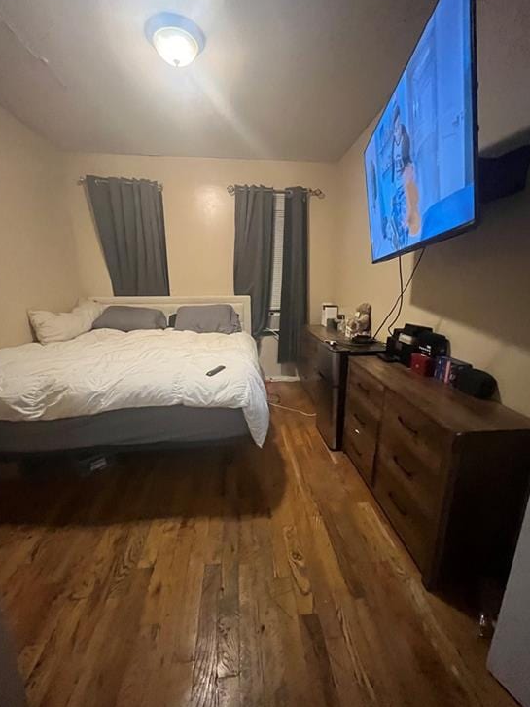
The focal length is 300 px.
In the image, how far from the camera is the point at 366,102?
2.14 meters

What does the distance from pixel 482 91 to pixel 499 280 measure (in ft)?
2.81

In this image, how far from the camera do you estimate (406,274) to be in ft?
6.63

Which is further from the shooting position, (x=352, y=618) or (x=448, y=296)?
(x=448, y=296)

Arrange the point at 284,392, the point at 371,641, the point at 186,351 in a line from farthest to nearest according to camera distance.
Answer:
1. the point at 284,392
2. the point at 186,351
3. the point at 371,641

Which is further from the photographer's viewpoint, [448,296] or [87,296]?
[87,296]

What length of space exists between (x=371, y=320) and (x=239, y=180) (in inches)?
80.8

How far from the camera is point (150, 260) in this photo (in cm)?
321

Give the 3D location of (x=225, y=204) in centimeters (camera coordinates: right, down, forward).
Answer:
(-43, -158, 327)

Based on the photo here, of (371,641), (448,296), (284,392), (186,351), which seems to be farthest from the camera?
(284,392)

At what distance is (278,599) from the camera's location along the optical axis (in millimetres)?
1176

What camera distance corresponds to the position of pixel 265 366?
3656mm

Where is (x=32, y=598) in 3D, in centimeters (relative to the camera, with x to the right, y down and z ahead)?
(-92, 97, 118)

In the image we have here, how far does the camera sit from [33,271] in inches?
104

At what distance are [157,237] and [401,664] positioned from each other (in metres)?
3.50

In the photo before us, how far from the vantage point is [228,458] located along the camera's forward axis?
2084 millimetres

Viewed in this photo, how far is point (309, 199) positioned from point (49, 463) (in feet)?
10.9

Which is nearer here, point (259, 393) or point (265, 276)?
point (259, 393)

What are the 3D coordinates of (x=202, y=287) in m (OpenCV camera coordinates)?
(-0.70, -0.73, 3.43)

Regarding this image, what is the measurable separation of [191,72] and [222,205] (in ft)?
4.71

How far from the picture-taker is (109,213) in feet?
10.2

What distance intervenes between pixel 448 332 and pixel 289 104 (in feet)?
6.26

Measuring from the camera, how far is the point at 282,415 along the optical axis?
2.75m
